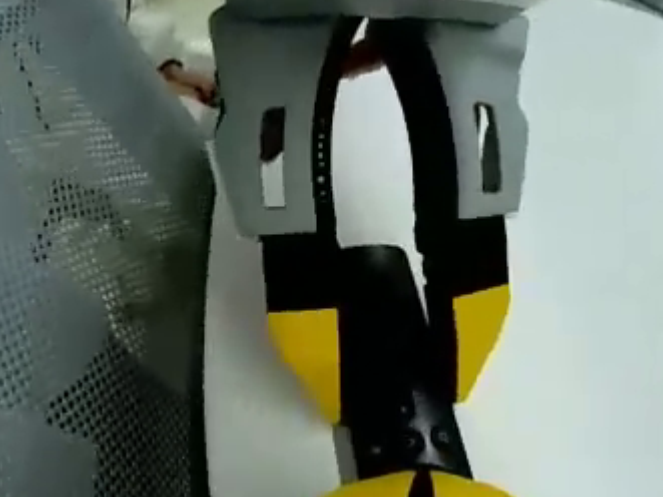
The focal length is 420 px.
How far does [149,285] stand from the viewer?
0.200 meters

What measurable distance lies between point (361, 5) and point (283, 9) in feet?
0.067

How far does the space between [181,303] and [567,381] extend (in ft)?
0.640

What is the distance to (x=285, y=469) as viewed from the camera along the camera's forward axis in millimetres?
150

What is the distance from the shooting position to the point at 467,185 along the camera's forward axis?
0.131 metres

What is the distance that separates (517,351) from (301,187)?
0.123 meters

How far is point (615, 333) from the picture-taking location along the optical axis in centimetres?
17.5

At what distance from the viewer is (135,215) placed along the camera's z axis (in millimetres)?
203

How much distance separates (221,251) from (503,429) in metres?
0.160

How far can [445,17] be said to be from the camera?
10.6 centimetres

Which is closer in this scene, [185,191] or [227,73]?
[227,73]

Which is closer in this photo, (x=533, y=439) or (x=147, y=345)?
(x=533, y=439)

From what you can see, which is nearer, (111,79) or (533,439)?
(533,439)

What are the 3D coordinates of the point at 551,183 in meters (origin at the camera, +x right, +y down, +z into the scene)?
(0.140, -0.043, 0.243)

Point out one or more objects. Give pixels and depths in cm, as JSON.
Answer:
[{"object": "slim black remote", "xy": [399, 375], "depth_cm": 15.9}]

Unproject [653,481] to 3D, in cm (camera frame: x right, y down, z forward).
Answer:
(13.9, 10.7, 12.6)

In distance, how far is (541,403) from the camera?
158 mm

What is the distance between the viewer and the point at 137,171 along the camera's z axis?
8.20 inches
